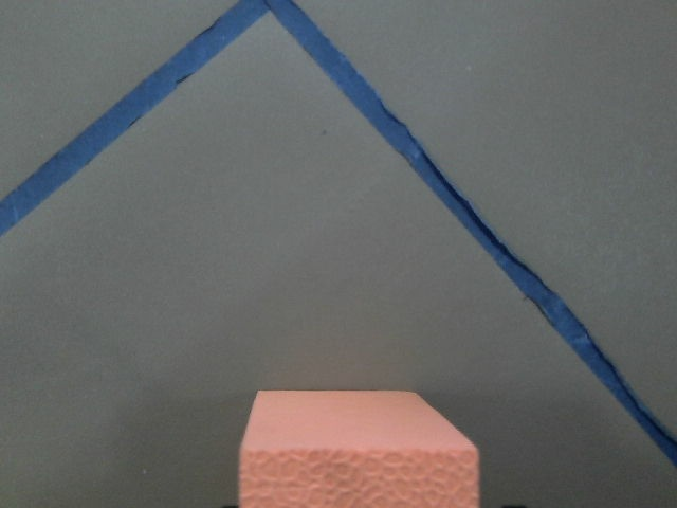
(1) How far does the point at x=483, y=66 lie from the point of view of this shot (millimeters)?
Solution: 194 mm.
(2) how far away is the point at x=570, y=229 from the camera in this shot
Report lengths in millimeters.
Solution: 193 mm.
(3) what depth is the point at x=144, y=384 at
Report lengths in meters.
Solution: 0.178 m.
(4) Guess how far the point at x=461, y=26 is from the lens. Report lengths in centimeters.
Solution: 19.4 cm.
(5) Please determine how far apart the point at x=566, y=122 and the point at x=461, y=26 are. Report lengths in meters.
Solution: 0.056 m.
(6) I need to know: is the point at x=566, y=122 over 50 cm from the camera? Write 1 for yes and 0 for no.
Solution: 0
